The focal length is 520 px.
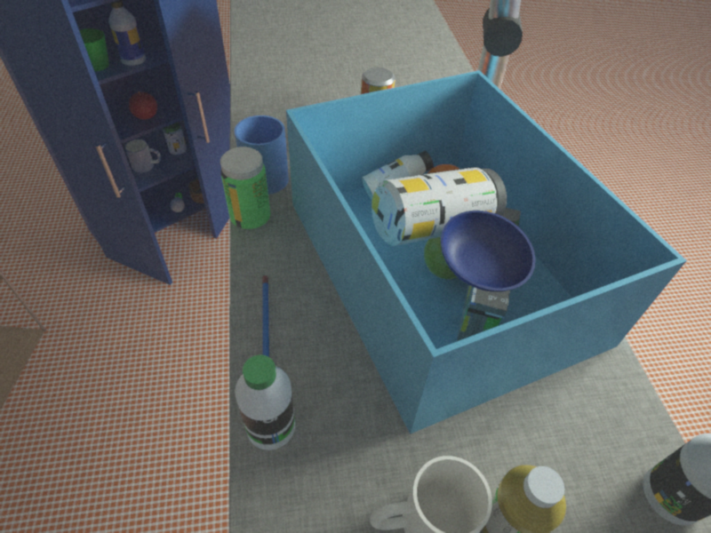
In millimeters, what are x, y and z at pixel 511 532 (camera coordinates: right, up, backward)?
(140, -239, -463)

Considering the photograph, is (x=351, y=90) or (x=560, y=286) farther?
(x=351, y=90)

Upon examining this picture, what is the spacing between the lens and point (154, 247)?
1.58 metres

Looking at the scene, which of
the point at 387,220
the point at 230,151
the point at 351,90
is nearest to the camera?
the point at 387,220

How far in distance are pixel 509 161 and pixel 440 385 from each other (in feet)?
1.28

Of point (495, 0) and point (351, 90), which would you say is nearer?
point (495, 0)

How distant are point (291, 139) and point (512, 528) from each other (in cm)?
51.9

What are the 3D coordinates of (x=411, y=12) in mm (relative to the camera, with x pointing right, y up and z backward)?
(136, 620, -1262)

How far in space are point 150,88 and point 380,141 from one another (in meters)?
1.24

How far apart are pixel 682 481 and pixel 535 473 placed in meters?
0.17

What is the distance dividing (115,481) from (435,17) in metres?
1.41

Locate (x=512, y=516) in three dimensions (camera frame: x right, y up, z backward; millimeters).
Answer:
(136, -217, -447)

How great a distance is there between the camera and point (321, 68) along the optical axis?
1076 millimetres

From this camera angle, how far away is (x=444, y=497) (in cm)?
53.2

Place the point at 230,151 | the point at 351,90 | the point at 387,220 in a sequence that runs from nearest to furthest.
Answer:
the point at 387,220 → the point at 230,151 → the point at 351,90

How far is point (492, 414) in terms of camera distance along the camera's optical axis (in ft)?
1.96

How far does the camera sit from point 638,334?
5.475 ft

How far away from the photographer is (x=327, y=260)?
0.70 meters

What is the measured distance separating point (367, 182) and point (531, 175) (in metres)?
0.23

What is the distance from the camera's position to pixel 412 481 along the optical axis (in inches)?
21.45

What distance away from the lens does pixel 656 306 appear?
1.75 metres

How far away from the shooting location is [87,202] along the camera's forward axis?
1565mm

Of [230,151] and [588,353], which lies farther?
[230,151]
